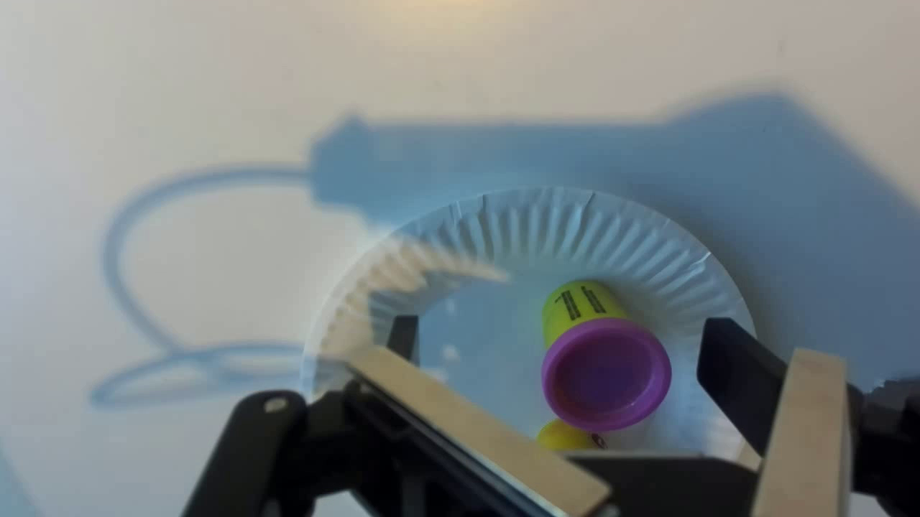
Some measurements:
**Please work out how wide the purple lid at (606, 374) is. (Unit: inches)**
Approximately 2.0 in

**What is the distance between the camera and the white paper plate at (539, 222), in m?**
Approximately 0.228 m

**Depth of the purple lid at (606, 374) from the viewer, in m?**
Approximately 0.212 m

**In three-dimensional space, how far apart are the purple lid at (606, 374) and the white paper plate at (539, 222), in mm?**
Approximately 69 mm

